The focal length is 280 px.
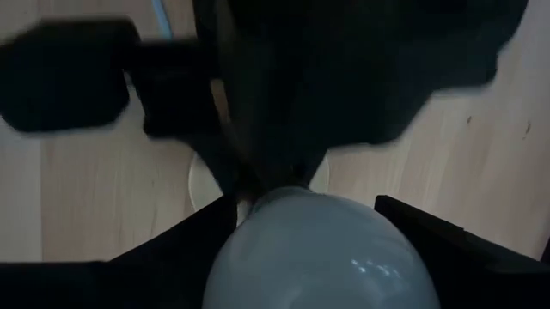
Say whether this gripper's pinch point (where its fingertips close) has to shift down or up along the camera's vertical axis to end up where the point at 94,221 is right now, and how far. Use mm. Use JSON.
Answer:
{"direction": "down", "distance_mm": 26}

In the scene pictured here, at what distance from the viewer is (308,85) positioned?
0.05 meters

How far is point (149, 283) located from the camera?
5.0cm

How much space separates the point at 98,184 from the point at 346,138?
0.580 ft

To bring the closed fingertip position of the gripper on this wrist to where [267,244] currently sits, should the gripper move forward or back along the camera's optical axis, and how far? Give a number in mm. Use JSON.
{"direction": "back", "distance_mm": 43}

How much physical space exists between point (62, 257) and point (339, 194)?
0.666 ft

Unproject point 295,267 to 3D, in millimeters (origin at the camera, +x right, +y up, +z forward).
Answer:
(4, -25, 62)

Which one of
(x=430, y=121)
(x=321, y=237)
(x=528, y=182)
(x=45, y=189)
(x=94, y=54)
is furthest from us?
(x=528, y=182)

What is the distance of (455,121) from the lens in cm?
23.6

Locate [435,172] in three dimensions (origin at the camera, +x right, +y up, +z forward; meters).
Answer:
(0.140, -0.014, 0.245)

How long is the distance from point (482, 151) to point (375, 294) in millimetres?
256

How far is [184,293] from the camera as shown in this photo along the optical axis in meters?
0.06

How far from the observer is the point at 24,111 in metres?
0.09

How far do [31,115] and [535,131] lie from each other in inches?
14.43

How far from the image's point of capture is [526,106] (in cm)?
25.0

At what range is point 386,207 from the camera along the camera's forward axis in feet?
0.31

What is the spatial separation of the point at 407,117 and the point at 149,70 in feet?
0.28

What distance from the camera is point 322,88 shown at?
53 millimetres

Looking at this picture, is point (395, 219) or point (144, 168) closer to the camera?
point (395, 219)

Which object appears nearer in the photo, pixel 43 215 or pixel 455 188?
pixel 43 215

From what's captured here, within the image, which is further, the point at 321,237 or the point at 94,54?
the point at 94,54

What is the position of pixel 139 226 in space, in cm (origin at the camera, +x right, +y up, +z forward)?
(-9.5, -4.9, 19.3)

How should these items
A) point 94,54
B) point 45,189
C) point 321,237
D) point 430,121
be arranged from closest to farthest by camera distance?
point 321,237 < point 94,54 < point 45,189 < point 430,121

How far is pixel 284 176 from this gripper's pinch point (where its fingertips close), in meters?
0.03

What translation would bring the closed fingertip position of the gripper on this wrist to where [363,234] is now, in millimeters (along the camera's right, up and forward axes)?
(10, -1, -42)

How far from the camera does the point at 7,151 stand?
163 millimetres

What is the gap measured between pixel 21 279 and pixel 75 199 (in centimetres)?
17.3
